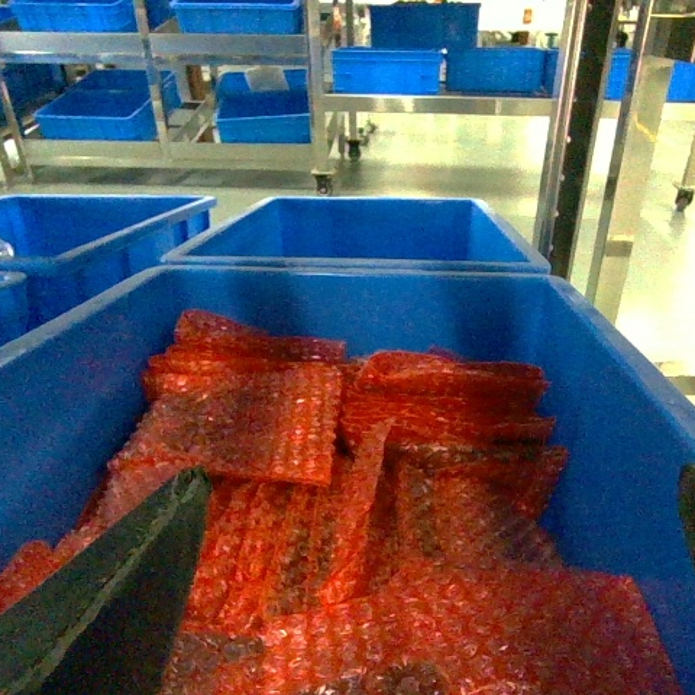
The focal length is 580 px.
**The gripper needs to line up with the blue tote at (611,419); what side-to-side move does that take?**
10.9 cm right

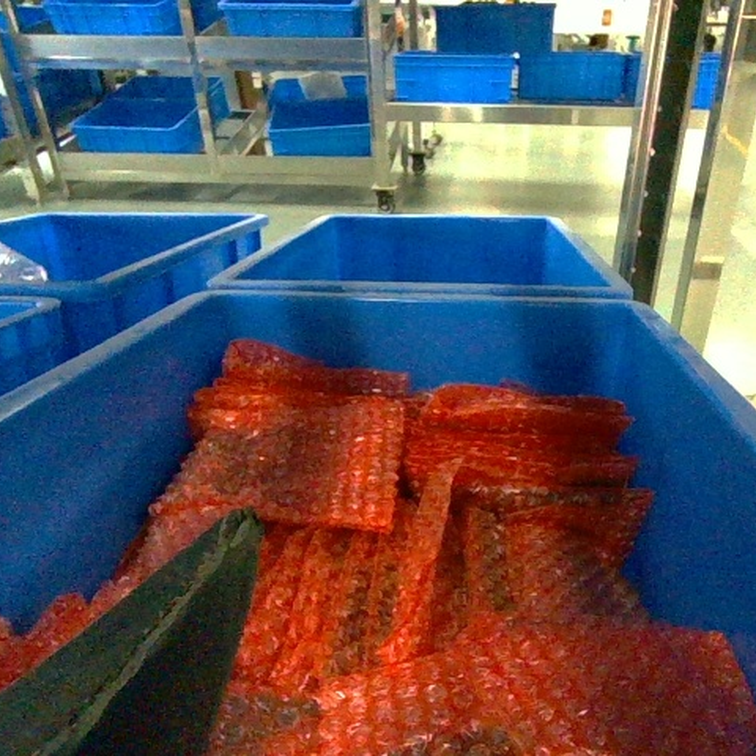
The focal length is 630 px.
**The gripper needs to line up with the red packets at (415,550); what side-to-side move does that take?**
3.1 cm left

